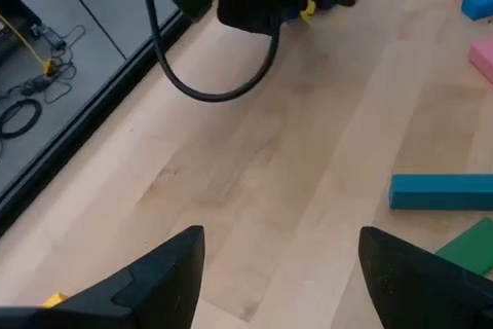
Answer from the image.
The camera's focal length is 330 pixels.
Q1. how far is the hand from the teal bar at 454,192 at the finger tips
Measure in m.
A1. 0.16

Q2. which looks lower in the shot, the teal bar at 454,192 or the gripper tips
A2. The gripper tips.

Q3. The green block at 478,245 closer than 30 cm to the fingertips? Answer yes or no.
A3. Yes.

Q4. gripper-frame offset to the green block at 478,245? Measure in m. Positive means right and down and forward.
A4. [0.12, 0.04, 0.08]

